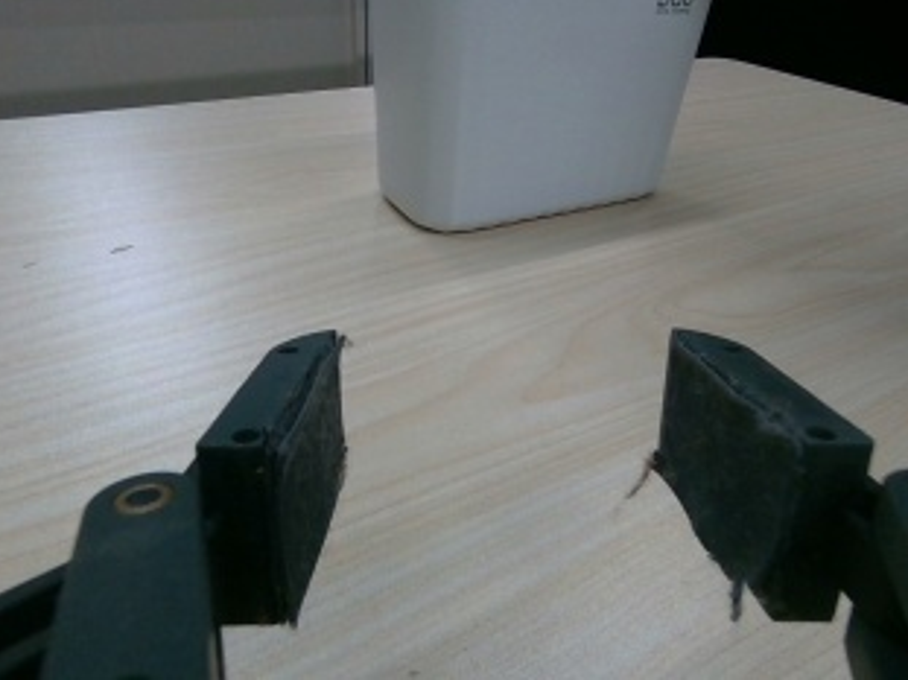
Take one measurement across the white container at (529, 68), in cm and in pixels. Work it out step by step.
Physical size ≈ 13.9 cm
Edges: (378, 105), (678, 105)
Size in pixels = 678 - 378 = 300 px
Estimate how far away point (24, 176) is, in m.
0.30
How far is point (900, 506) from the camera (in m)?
0.06
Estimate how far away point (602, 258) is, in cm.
27.0
